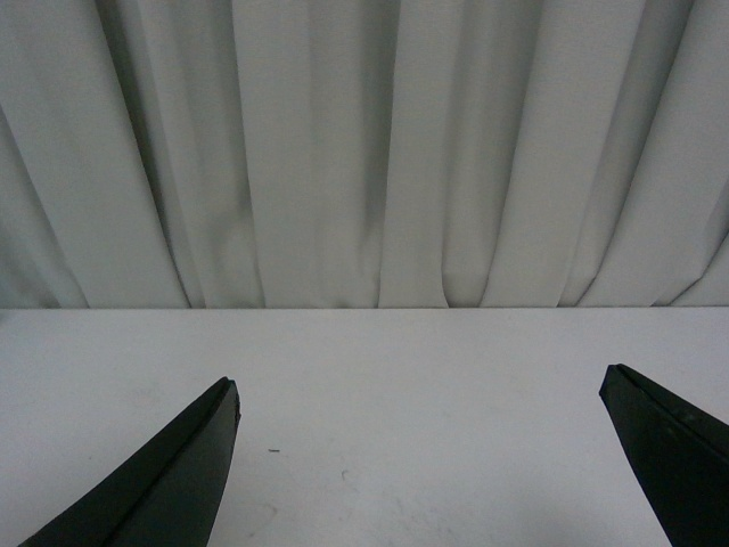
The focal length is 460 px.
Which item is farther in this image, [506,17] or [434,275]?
[434,275]

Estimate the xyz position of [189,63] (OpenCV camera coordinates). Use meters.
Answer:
(-0.157, -0.193, 0.402)

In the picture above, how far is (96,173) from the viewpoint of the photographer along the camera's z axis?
18.05 inches

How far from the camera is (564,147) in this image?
432 mm

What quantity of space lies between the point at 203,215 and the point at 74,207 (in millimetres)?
137

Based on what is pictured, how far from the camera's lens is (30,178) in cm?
47.2

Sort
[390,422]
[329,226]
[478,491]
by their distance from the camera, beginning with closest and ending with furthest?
1. [478,491]
2. [390,422]
3. [329,226]

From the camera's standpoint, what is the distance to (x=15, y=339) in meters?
0.521

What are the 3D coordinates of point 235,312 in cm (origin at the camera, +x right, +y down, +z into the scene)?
(-16.2, 4.2, 56.7)

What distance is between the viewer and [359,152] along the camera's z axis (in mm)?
451

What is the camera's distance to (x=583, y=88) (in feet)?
1.314

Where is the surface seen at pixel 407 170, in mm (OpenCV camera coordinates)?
(42, -108, 450)

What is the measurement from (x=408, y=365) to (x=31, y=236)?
0.449 m

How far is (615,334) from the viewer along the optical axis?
0.532 meters

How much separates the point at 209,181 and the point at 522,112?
1.037 ft

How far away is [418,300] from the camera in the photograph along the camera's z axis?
0.564 metres

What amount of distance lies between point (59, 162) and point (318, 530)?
42.3 cm

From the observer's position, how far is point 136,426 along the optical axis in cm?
41.7

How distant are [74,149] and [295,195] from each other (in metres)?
0.220

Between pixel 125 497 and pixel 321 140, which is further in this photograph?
pixel 321 140

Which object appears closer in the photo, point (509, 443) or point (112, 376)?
point (509, 443)

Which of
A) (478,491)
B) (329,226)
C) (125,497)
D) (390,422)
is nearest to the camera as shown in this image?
(125,497)

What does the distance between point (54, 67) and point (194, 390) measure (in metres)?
0.324
